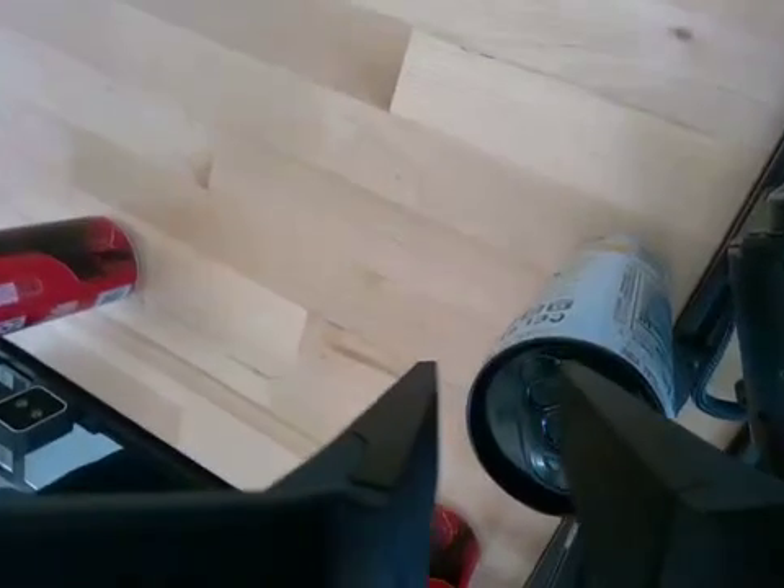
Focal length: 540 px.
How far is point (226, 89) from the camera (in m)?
0.328
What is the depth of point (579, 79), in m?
0.256
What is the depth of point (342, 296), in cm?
33.7
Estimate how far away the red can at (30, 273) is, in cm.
34.3
